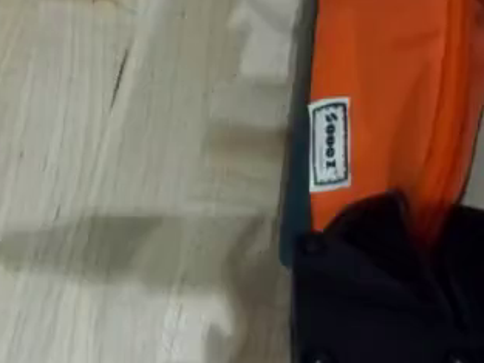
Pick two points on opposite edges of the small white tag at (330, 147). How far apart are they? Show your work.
Real size ≈ 3.4 cm
Edges: (330, 99), (330, 189)
Size in the image = 189 - 99 = 90 px
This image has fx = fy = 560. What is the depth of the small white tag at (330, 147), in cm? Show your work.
Depth = focal length · real size / size in the image = 560 · 3.4 / 90 = 21.2 cm
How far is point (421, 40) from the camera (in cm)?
19.0
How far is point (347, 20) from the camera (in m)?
0.213
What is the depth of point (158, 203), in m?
0.259
